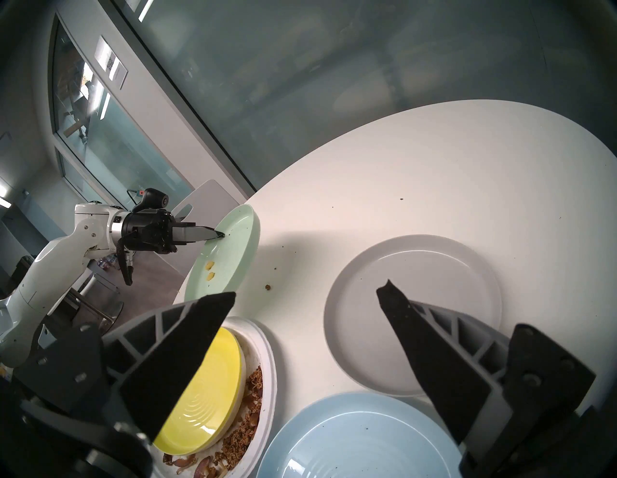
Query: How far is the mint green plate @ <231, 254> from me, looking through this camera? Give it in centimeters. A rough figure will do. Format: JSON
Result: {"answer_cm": 37}
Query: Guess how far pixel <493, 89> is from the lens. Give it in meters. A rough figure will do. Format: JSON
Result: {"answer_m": 0.54}
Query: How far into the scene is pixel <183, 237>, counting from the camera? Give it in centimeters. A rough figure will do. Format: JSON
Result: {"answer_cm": 40}
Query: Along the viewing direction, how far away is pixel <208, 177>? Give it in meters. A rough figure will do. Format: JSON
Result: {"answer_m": 1.39}
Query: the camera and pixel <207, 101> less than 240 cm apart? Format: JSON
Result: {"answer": true}
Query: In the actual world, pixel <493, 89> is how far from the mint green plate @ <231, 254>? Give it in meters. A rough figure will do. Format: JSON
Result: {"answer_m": 0.79}
